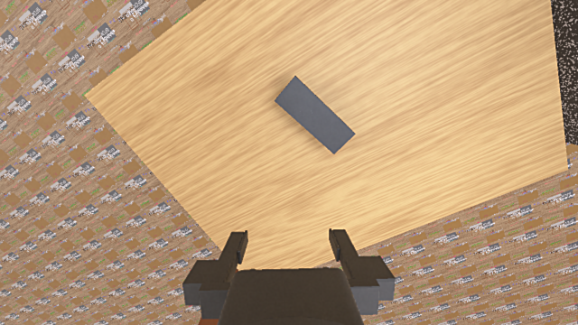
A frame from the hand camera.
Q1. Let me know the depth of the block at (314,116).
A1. It's about 39.6 centimeters away.

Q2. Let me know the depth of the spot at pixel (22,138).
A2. It's about 135.2 centimeters away.

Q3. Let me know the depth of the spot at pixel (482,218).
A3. It's about 146.8 centimeters away.

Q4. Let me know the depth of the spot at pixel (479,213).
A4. It's about 145.3 centimeters away.

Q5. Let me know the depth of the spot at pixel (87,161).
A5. It's about 139.8 centimeters away.

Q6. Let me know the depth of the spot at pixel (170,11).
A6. It's about 106.4 centimeters away.

